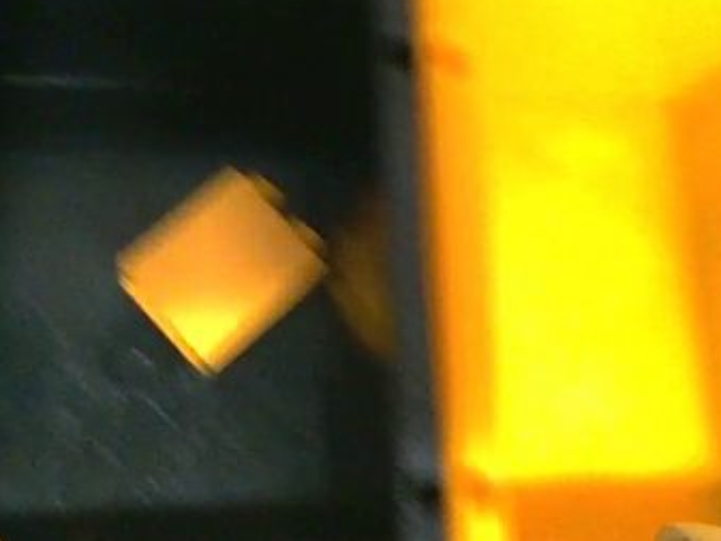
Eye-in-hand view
Operator: How long would a straight line from the point at <56, 537> to the yellow-orange brick at <219, 266> be?
Robot: 8.3cm
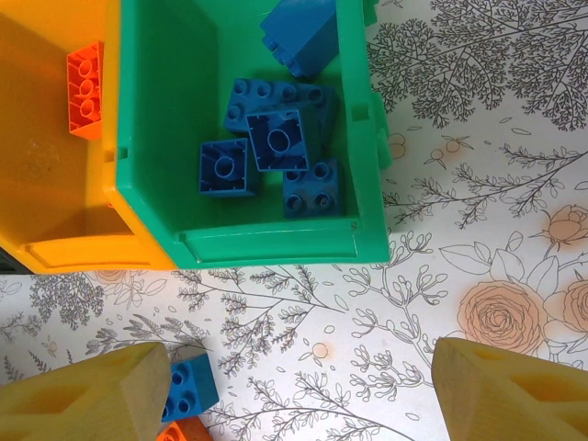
Operator: How long would a straight line from the point at <126, 116> to the green bin at <276, 246> be?
Robot: 9.6cm
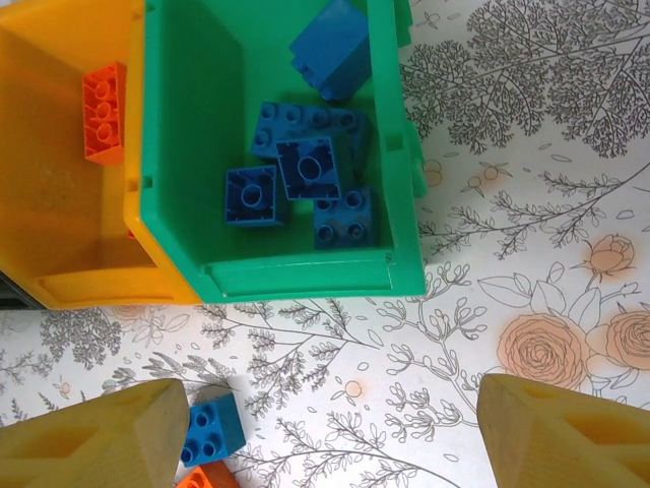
Operator: How long would a straight line from the blue brick at <211, 429> to the point at <145, 414> be?
Robot: 16.9cm
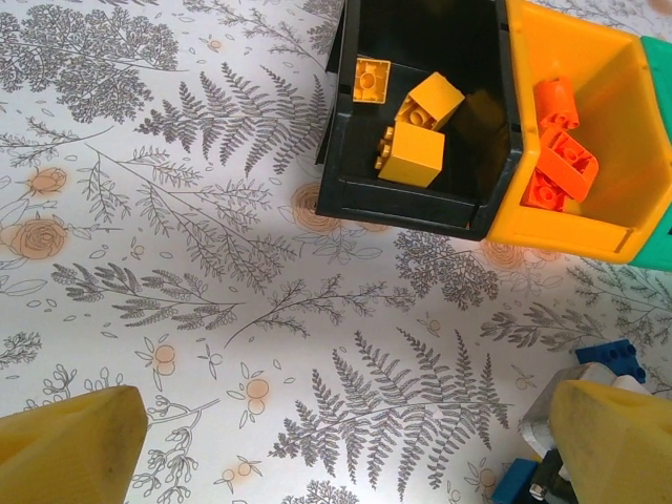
Operator: How long would a straight line from the yellow legos at <412, 148> to the point at <221, 437> be?
Robot: 22.2cm
